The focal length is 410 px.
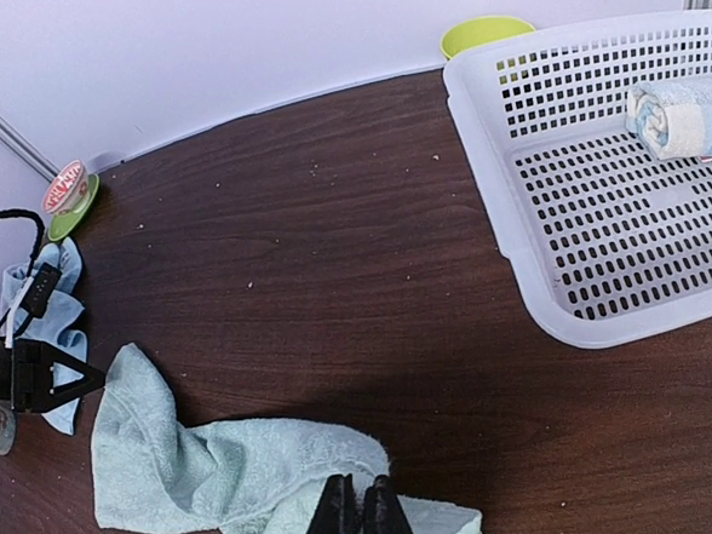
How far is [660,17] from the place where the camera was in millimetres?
255

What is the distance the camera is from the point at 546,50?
0.29 m

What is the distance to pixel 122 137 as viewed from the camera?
652 mm

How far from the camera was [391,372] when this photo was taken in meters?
0.31

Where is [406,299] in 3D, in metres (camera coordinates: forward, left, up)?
(0.333, -0.041, -0.027)

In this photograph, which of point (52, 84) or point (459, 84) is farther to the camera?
point (52, 84)

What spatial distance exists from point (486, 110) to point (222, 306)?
311mm

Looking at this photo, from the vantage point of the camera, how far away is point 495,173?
234 mm

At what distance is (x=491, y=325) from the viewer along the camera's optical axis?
297 millimetres

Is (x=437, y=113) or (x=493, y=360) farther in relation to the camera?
(x=437, y=113)

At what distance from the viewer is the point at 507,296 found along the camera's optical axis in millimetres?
303

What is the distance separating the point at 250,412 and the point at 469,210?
0.26 meters

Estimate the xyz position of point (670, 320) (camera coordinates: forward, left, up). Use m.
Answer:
(0.157, -0.152, -0.025)

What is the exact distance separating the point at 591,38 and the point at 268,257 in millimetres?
373

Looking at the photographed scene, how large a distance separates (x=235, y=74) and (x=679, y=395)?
0.63m

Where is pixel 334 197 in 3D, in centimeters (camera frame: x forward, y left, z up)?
(41.7, 2.2, 7.1)

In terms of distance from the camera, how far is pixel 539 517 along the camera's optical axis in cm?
21.7

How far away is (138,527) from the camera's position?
0.951ft

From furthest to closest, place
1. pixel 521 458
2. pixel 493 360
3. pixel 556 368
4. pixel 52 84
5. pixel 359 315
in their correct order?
pixel 52 84
pixel 359 315
pixel 493 360
pixel 556 368
pixel 521 458

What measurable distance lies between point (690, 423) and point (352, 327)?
0.28 metres

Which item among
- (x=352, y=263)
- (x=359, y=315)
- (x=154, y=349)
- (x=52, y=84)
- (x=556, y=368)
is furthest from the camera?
(x=52, y=84)

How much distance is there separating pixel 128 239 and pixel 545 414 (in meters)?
0.55
